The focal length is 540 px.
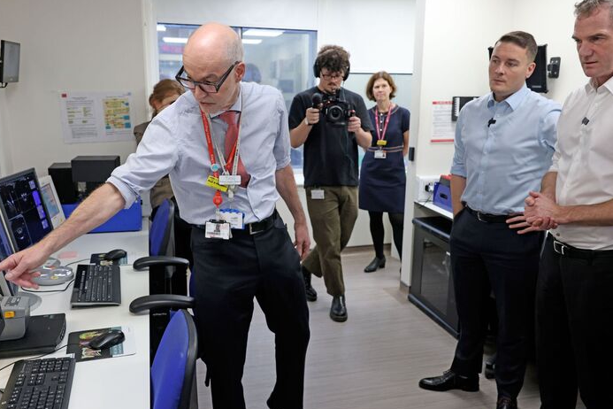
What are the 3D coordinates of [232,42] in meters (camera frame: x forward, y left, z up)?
(1.83, 0.25, 0.54)

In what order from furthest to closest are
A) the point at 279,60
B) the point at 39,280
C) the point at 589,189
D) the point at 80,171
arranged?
the point at 279,60, the point at 80,171, the point at 39,280, the point at 589,189

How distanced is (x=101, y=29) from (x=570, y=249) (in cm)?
300

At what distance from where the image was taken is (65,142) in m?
3.51

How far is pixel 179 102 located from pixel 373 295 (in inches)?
106

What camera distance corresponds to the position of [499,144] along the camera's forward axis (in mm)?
2422

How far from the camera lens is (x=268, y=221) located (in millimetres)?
2033

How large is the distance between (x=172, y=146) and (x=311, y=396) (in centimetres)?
159

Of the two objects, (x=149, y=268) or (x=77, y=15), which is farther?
(x=77, y=15)

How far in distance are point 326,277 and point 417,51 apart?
5.63ft

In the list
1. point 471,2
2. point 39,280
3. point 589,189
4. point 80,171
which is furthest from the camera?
point 471,2

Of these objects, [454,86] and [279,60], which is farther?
[279,60]

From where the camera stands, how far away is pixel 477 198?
2.49 metres

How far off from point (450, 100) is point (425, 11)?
636 millimetres

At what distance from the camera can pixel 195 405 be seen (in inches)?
62.9

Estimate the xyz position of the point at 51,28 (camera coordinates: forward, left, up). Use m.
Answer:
(3.37, 1.58, 1.09)

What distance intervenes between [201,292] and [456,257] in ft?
4.29

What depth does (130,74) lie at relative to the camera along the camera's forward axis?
3.57 meters

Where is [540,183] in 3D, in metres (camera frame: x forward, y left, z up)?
(2.39, -1.03, 0.09)

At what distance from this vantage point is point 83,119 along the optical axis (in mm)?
3514

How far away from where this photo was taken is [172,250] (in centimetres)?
295

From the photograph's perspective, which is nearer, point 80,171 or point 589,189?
point 589,189

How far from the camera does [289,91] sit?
545cm
